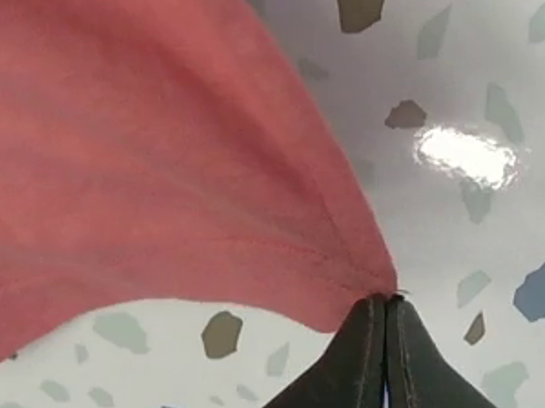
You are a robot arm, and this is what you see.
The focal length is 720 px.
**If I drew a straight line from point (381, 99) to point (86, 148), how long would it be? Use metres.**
Approximately 0.076 m.

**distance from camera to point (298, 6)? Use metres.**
Approximately 0.188 m.

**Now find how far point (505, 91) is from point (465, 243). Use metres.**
Approximately 0.048 m.

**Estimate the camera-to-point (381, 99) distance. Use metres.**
Approximately 0.195 m.

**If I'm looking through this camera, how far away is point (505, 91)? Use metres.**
Approximately 0.187 m.

